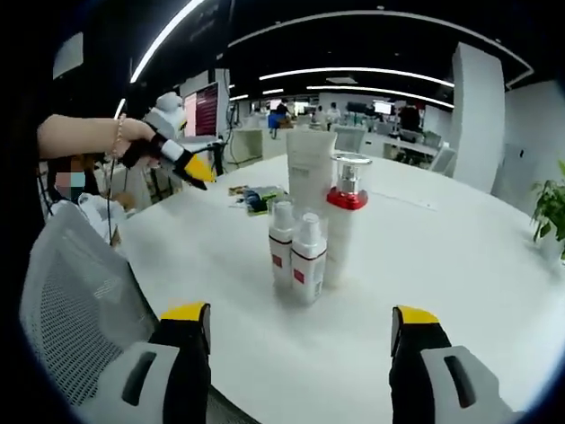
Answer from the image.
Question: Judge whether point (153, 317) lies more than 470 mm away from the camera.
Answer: No.

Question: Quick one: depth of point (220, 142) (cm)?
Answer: About 67.4 cm.

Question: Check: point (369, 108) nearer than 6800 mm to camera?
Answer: Yes.

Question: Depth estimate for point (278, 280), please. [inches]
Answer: About 9.0 in.

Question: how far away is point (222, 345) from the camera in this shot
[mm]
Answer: About 162 mm.

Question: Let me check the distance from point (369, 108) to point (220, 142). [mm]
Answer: About 5066 mm.

